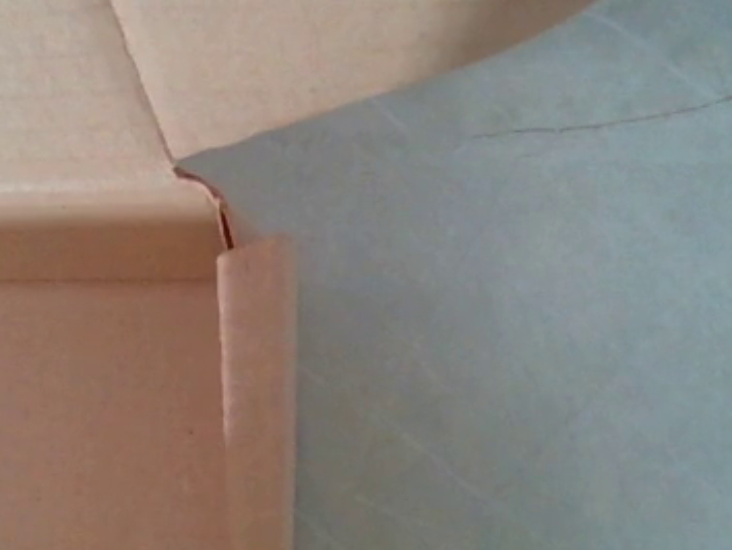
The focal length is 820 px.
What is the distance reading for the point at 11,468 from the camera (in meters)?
0.108

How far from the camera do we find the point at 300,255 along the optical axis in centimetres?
11.1

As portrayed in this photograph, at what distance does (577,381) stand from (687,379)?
0.045 feet

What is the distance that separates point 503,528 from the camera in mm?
112

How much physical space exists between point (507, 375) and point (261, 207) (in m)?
0.040

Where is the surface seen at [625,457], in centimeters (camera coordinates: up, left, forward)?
(-2.4, -3.4, 11.1)

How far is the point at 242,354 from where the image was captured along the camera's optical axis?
7.1 centimetres

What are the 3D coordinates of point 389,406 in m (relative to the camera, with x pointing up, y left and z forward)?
(-0.018, -0.003, 0.112)

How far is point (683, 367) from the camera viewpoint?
0.111m

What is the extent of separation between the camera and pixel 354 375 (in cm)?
11.2

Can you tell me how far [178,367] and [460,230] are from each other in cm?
4.2

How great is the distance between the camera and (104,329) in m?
0.108

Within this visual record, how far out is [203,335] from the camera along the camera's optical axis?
108 mm

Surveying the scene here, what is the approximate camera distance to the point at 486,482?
11.2 centimetres

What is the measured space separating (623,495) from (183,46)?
0.082 meters

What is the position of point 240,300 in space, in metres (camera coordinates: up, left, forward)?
(-0.002, 0.011, 0.071)

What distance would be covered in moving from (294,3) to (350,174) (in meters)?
0.023
